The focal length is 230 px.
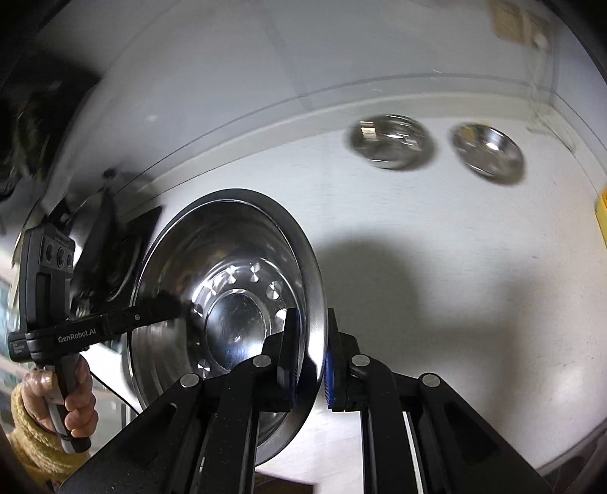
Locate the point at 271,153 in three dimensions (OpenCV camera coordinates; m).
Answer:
(-0.071, -0.214, 0.448)

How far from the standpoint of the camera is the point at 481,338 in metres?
0.188

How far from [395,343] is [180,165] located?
607mm

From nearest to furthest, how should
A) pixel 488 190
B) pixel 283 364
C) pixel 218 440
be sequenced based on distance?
pixel 218 440 < pixel 283 364 < pixel 488 190

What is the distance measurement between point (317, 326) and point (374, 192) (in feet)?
0.880

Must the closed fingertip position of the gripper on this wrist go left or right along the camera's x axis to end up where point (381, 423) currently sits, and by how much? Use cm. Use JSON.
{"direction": "right", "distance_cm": 1.9}

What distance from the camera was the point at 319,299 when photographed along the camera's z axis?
10.3cm

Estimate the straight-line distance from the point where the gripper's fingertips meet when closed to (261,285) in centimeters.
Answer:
6.2

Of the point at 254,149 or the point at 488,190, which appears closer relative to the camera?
the point at 488,190

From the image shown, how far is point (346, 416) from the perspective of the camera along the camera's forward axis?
203 mm

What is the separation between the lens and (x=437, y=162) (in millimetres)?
303

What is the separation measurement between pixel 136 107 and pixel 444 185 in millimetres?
635

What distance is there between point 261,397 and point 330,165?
1.206 feet

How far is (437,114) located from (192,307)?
1.693 ft

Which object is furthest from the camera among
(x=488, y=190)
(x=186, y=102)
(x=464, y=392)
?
(x=186, y=102)

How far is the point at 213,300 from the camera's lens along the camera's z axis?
196 millimetres

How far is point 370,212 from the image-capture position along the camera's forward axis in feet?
1.001

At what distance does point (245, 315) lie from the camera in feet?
0.584

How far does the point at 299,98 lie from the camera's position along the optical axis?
37.4 cm

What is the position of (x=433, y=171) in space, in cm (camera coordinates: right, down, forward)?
(19.4, -12.8, 29.8)

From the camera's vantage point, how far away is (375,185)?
1.055 feet

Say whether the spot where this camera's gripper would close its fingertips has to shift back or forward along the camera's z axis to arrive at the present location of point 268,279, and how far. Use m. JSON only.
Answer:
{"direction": "forward", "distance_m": 0.046}

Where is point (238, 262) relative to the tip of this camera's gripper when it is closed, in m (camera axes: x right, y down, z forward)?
(-0.059, -0.032, 0.066)

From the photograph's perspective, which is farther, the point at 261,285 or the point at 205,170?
the point at 205,170

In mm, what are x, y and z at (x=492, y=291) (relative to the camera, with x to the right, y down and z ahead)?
(216, 41, 203)

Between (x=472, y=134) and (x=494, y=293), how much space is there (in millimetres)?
265

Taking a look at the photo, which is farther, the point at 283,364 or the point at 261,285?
the point at 261,285
